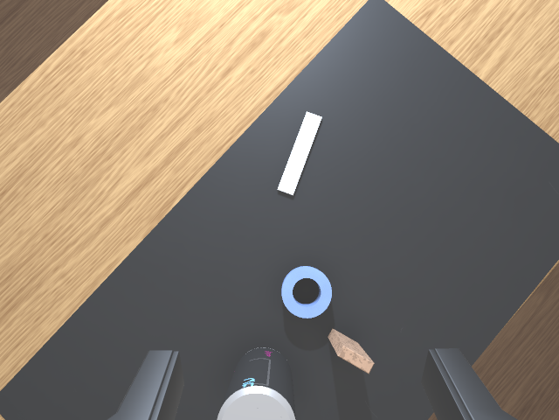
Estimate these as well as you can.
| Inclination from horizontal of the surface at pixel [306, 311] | 1° |
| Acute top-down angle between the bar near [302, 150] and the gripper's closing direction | 69° |
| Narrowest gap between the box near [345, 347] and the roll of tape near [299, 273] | 25mm |
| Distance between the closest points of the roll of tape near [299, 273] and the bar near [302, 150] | 86mm |
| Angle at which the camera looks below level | 84° |
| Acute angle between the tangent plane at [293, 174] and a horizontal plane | 0° |
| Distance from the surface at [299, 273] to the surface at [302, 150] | 148mm |
